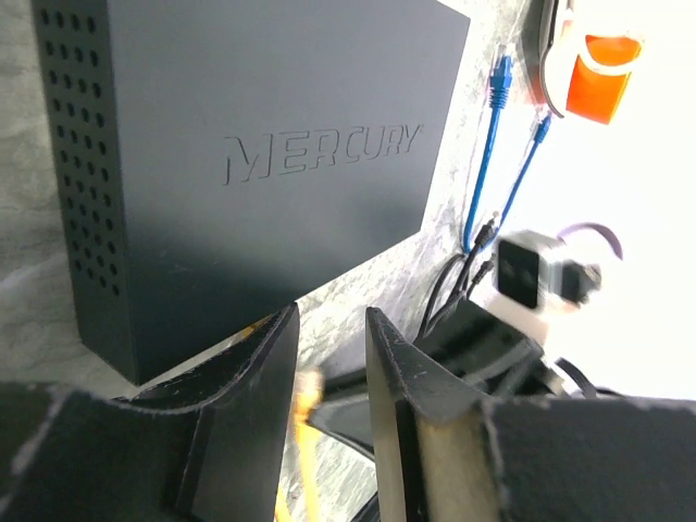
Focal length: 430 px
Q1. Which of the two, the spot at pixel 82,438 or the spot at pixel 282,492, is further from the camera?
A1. the spot at pixel 282,492

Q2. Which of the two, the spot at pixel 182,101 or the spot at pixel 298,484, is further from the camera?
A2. the spot at pixel 298,484

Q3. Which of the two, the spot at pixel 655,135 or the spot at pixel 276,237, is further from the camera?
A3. the spot at pixel 655,135

